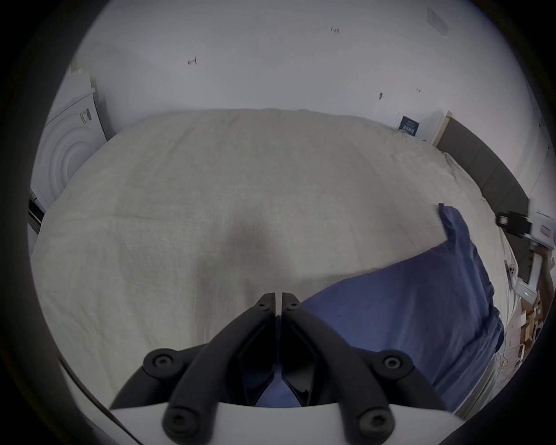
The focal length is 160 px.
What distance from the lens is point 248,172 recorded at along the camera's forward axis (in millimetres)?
293

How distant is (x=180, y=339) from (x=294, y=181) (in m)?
0.29

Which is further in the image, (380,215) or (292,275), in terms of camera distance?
(380,215)

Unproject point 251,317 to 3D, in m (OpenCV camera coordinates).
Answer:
(-0.014, 0.050, 0.078)

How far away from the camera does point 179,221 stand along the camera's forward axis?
21.2 centimetres

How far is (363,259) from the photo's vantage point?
20.6 centimetres

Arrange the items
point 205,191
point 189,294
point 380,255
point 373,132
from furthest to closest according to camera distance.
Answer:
1. point 373,132
2. point 205,191
3. point 380,255
4. point 189,294

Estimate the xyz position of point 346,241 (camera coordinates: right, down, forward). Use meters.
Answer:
(0.097, 0.026, 0.222)

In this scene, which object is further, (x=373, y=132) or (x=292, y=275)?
(x=373, y=132)

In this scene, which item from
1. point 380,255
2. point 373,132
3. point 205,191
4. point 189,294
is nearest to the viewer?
point 189,294

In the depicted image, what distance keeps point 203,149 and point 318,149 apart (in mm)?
283

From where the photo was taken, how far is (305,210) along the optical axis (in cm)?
24.8

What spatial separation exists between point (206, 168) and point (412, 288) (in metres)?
0.41

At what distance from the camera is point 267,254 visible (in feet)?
0.65

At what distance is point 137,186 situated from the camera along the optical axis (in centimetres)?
24.6

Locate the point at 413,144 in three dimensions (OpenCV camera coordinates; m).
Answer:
(0.713, -0.417, 0.605)

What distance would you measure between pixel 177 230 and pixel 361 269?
0.26 m

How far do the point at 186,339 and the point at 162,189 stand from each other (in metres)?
0.25

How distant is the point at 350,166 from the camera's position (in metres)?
0.35

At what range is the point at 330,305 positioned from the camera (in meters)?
0.16

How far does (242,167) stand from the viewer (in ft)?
0.99

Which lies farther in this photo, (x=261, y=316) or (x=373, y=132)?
(x=373, y=132)

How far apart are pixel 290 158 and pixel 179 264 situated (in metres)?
0.29
